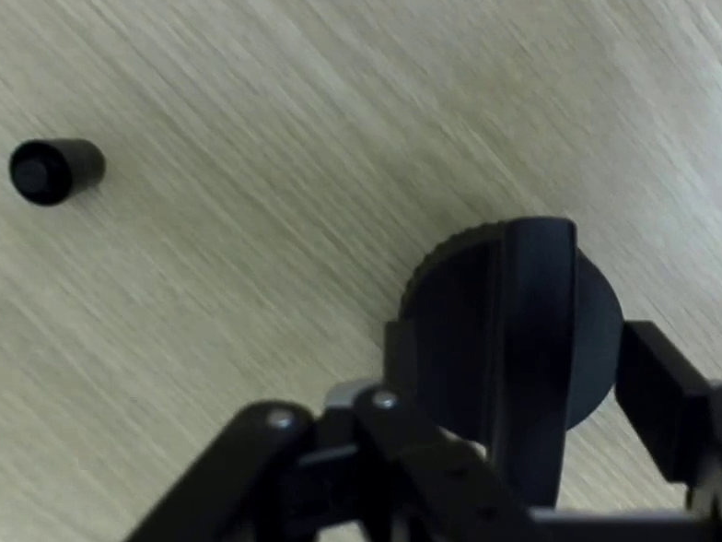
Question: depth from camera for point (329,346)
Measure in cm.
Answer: Somewhere near 22.3 centimeters.

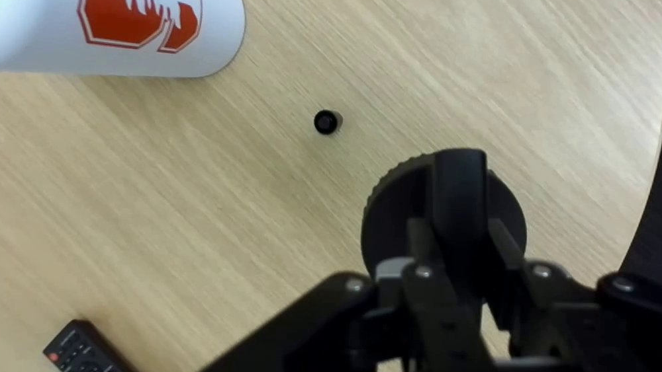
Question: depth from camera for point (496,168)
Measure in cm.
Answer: Somewhere near 36.1 centimeters.

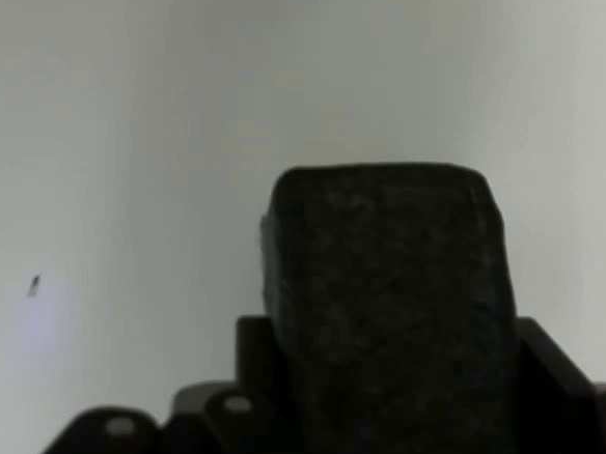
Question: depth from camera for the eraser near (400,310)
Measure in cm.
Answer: Somewhere near 14.8 centimeters.

